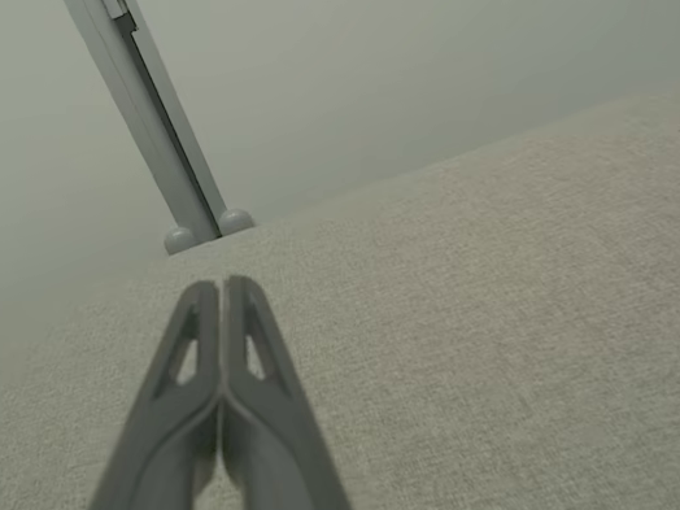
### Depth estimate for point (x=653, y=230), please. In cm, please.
29.7 centimeters.

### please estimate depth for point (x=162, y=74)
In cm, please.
65.2 centimeters.

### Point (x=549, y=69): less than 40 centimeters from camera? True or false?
False.

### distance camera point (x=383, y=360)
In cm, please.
26.3 centimeters.

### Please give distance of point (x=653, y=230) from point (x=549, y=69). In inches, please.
18.1 inches.

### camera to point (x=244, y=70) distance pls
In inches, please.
26.1 inches.

